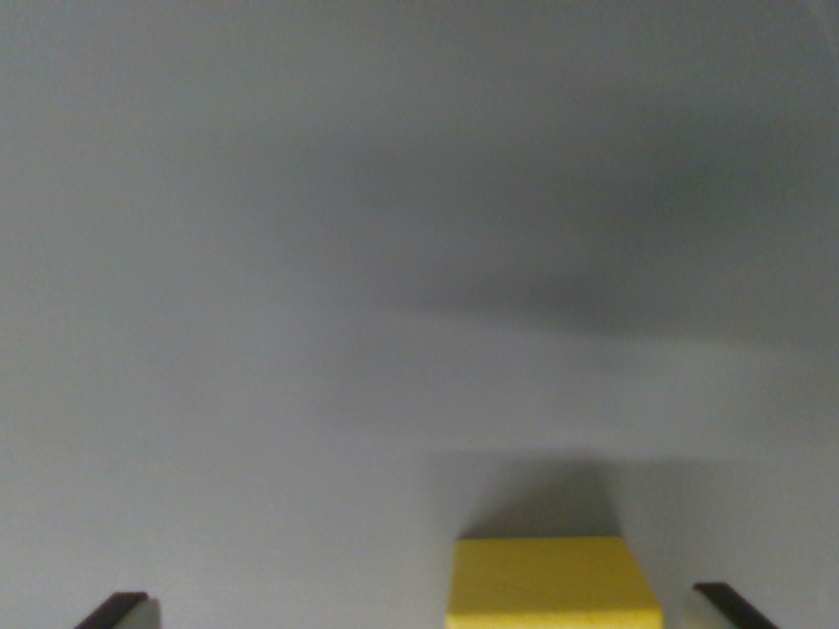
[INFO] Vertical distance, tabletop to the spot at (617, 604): 40 mm.
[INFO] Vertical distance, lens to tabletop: 202 mm.
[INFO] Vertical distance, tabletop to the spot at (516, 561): 16 mm.
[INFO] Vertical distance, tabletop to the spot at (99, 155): 0 mm.
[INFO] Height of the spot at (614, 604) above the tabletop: 39 mm.
